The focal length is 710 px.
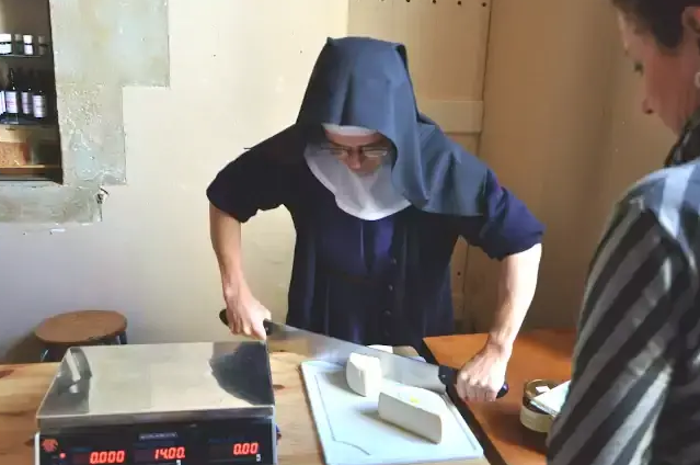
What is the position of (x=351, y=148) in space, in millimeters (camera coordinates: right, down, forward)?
(2, -145, 1229)

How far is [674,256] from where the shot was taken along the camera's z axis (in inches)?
17.5

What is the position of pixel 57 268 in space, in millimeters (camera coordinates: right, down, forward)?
(-926, 113, 2249)

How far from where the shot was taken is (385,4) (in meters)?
2.41

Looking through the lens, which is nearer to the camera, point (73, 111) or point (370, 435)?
point (370, 435)

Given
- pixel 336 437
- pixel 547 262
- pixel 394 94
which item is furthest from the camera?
pixel 547 262

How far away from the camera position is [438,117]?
2539 mm

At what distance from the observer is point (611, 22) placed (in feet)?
6.14

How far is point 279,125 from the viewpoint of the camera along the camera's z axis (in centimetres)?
226

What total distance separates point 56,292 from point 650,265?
2.14 meters

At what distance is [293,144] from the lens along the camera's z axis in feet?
4.14

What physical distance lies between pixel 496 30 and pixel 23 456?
206 cm

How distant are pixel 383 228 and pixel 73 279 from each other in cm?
136

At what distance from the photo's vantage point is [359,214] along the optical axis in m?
1.29

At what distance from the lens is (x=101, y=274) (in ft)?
7.47

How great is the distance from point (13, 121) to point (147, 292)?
0.67m

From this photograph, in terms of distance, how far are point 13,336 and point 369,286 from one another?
148 centimetres

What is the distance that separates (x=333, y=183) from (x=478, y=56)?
1415 millimetres

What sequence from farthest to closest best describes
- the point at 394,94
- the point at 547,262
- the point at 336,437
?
the point at 547,262 > the point at 394,94 > the point at 336,437

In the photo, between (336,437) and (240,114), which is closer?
(336,437)

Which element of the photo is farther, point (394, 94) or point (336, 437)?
point (394, 94)

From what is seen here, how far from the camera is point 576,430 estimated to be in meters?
0.51

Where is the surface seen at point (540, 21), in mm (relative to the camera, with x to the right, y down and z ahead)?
(555, -615, 2075)
